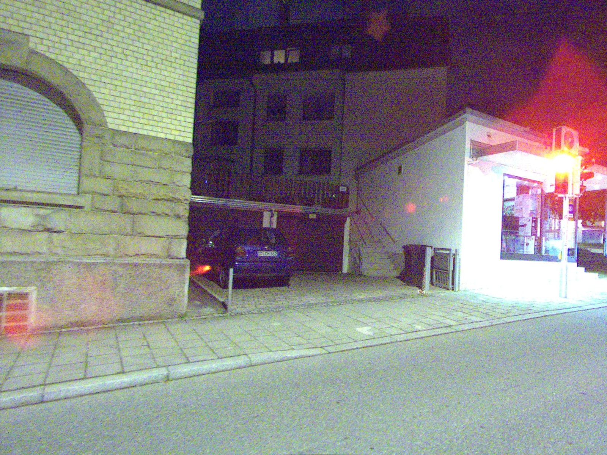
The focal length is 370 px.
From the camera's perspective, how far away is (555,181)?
8315 millimetres

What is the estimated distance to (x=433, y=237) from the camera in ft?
33.2

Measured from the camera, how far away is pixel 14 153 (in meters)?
5.21

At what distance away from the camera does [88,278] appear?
5335 millimetres

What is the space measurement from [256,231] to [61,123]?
13.4 ft

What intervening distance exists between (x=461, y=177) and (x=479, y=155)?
0.80 metres

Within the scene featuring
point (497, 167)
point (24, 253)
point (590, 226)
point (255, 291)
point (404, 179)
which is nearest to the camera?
point (24, 253)

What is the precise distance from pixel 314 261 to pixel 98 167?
29.8 feet

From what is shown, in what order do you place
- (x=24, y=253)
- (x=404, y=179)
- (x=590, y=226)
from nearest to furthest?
1. (x=24, y=253)
2. (x=404, y=179)
3. (x=590, y=226)

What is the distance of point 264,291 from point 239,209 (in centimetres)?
540

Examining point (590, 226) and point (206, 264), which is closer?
point (206, 264)

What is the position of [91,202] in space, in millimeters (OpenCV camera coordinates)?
(-2959, -339, 5411)

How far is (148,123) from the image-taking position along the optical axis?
5.76m

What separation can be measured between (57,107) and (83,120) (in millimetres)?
418

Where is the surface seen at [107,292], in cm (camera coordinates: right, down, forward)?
(-274, 88, 543)

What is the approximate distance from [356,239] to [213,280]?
6.05m

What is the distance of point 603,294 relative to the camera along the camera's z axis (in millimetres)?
8417

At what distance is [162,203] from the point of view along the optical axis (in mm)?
5844

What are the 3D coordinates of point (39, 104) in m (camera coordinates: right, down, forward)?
(-3.57, -1.61, 5.30)

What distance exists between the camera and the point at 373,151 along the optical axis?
1736 centimetres

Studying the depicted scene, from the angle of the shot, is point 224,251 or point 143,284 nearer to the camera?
point 143,284

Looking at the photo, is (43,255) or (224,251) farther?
(224,251)

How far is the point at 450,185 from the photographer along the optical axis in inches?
370
